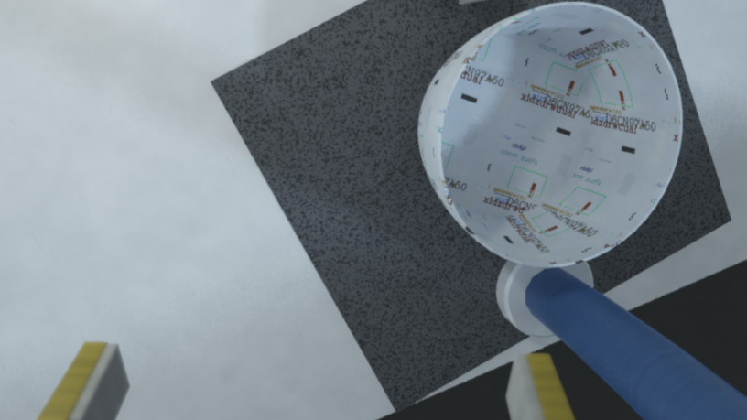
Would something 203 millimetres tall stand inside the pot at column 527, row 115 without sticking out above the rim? No.
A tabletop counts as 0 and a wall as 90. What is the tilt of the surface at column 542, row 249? 84°.
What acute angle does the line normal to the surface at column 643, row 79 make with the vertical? 83°.
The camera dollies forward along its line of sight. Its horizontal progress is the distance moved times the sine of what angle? 18°.
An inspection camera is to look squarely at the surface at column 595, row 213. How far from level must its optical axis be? 8°.
